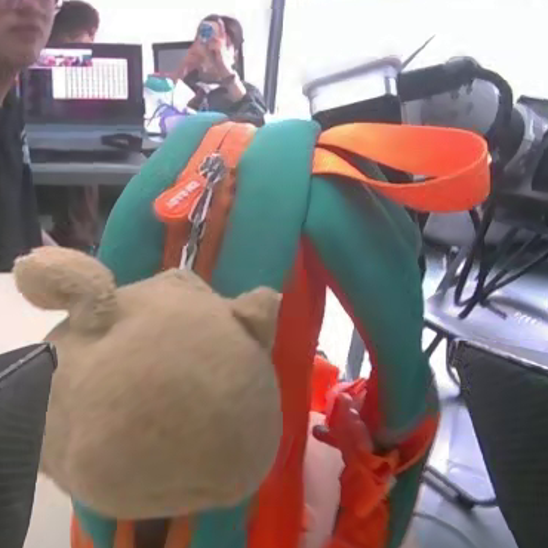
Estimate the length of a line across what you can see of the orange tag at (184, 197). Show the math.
True span ≈ 2.0 cm
Endpoints: (159, 215), (204, 185)
Span in the image = √((204 - 159)² + (215 - 185)²) = 54 px
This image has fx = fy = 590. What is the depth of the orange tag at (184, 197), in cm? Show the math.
Distance from the camera = focal length · true span / span in the image = 590 · 2.0 / 54 = 21.9 cm
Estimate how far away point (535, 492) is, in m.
0.079
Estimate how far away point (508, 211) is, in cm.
42.3
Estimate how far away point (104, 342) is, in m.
0.146
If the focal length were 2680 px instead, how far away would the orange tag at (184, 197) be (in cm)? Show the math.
Distance from the camera = focal length · true span / span in the image = 2680 · 2.0 / 54 = 99.3 cm
